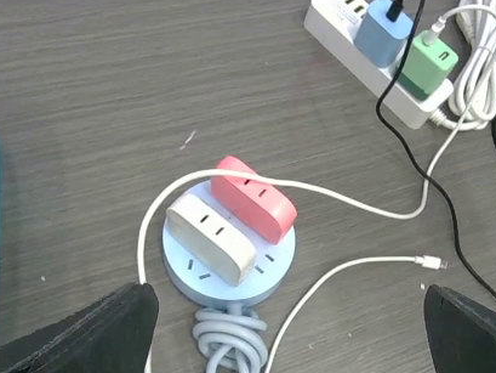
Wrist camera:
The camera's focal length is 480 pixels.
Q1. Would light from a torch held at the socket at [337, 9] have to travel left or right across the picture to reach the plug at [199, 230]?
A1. left

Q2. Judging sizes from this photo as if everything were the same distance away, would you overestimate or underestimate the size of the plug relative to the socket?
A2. overestimate

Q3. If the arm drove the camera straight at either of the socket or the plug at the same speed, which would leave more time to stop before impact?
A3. the socket

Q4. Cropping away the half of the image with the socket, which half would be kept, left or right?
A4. left

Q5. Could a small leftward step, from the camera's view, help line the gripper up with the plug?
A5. yes

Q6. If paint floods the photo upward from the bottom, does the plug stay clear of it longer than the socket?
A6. no

